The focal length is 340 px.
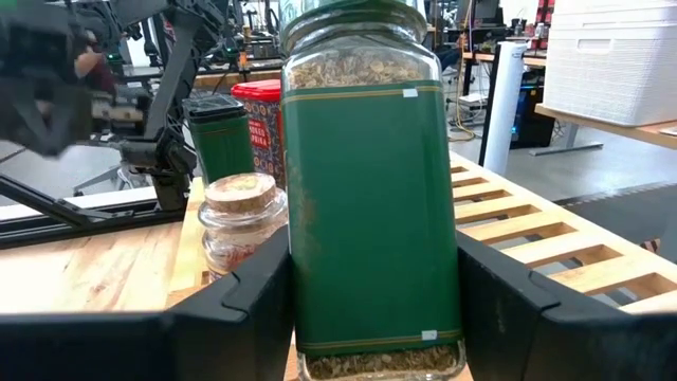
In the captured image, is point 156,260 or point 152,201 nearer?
point 156,260

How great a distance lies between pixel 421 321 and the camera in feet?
0.265

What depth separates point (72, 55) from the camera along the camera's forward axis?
32.4 centimetres

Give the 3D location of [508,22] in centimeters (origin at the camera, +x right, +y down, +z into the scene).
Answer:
(167.6, -161.5, 329.4)

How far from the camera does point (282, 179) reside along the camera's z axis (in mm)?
265

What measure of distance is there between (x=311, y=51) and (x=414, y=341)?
0.248ft

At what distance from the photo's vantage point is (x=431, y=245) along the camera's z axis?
8.3 centimetres

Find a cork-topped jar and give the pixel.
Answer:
[241, 220]

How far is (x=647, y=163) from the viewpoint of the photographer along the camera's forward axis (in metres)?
2.557

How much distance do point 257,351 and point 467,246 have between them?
58mm

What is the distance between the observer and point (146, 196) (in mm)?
702

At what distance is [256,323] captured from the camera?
63 mm

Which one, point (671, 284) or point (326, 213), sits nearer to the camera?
point (326, 213)

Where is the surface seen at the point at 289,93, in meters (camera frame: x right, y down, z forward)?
(-0.012, -0.024, 0.087)

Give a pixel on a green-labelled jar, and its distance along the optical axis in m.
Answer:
(370, 191), 0.083 m

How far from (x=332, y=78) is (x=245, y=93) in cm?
19.2

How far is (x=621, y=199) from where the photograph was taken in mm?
2058

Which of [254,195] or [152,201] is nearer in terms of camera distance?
[254,195]
